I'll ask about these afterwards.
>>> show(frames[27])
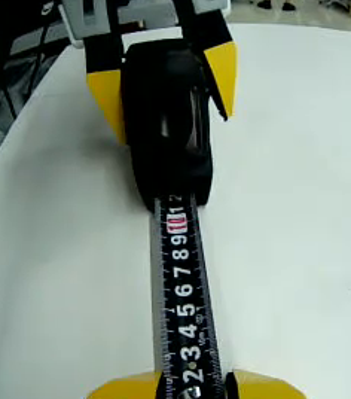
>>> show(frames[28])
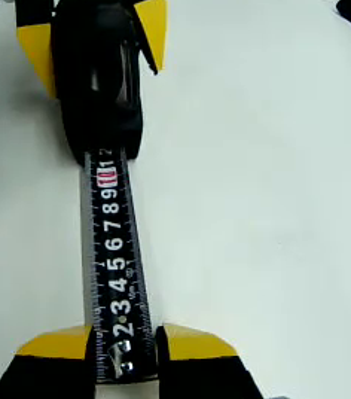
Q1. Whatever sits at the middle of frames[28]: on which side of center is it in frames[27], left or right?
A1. right

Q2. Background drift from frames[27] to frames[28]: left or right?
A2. left

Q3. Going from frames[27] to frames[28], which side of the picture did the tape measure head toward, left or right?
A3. left

